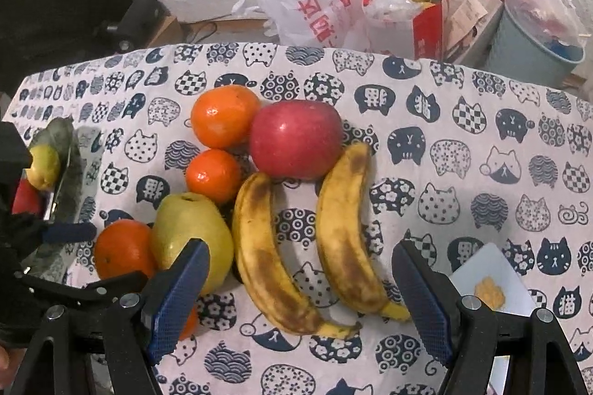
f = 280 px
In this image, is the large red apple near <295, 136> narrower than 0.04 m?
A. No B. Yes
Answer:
A
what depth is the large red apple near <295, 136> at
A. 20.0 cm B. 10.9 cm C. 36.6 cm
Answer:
A
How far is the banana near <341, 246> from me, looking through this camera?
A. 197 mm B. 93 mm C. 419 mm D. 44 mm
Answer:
A
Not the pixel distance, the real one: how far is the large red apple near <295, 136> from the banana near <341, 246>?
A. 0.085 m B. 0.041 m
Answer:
A
